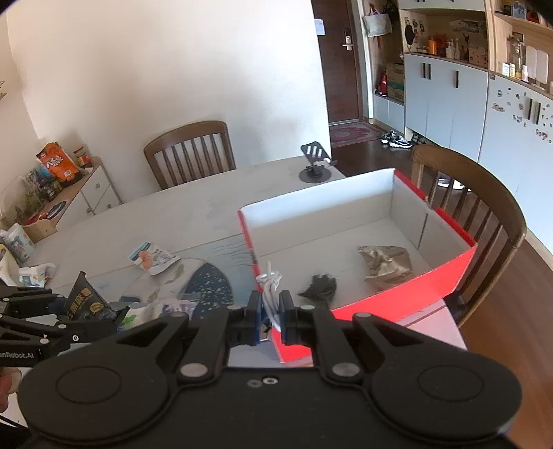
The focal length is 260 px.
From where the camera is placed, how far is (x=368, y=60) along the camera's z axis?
2.276 meters

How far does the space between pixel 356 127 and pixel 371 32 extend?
1.221 meters

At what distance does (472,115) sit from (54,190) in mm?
2710

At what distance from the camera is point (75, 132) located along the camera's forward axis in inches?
39.73

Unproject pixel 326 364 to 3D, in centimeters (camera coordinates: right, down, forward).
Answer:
(1.4, 3.2, 5.8)

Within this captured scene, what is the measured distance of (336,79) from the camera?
2.569 m

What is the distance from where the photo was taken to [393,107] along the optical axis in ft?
7.555

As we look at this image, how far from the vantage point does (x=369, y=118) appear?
2782 millimetres

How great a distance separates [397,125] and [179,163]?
2301mm

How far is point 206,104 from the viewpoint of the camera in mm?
1147

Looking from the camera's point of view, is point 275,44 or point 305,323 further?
point 275,44

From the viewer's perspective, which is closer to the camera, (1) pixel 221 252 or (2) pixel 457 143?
(1) pixel 221 252

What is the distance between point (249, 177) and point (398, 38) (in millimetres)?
2584

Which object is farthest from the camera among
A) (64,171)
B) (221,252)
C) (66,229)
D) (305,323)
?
(64,171)

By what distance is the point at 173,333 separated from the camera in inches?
2.87

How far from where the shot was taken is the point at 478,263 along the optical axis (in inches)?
21.48

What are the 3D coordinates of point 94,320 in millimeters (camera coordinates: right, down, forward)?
(-137, 65, 157)

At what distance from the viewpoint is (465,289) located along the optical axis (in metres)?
0.606

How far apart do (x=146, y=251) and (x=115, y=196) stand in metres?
1.032

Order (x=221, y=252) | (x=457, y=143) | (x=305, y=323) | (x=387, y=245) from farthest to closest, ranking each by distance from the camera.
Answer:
(x=457, y=143) > (x=221, y=252) > (x=387, y=245) > (x=305, y=323)

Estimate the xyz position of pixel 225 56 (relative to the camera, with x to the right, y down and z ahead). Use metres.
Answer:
(-0.219, -0.867, 1.009)

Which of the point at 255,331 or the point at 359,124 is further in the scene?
the point at 359,124

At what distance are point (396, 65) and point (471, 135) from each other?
1099 millimetres
